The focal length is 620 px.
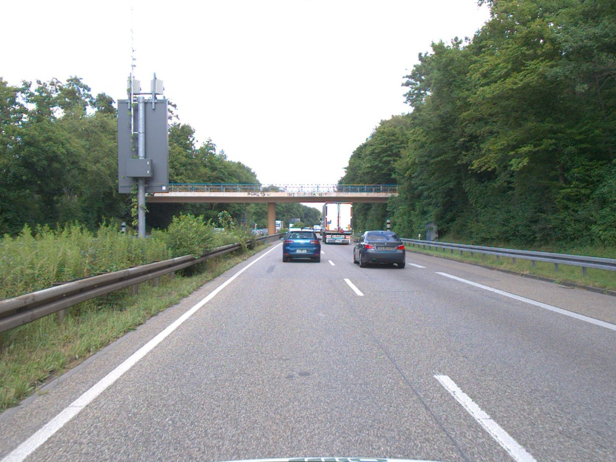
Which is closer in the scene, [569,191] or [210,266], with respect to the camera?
[210,266]

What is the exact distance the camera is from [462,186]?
41.4m

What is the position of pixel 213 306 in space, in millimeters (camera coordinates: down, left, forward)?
(1410, 1850, 12160)

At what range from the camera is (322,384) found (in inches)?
246

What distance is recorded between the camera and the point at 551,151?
89.3ft

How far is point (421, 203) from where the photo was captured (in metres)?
57.5

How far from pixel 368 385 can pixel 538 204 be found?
27.0 meters

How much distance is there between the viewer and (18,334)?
761 cm

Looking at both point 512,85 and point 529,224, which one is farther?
point 529,224

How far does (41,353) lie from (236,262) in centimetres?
1967

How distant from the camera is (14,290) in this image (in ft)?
25.3

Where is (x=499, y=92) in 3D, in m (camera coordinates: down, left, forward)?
(-5.43, -7.83, 25.49)

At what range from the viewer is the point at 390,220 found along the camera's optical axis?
7714cm

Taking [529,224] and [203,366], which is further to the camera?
[529,224]

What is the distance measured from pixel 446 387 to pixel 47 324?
5.24 meters

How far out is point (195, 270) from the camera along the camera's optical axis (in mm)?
18794

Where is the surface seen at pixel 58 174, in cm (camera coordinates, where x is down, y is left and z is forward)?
(-386, 1788, 4440)

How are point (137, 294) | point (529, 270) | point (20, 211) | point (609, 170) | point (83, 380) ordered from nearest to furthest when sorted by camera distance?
point (83, 380) → point (137, 294) → point (529, 270) → point (609, 170) → point (20, 211)

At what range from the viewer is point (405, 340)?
870cm

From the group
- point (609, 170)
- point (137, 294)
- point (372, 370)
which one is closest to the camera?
point (372, 370)

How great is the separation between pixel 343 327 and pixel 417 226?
4861cm

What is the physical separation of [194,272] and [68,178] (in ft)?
96.4

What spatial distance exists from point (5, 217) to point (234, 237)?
20.0m
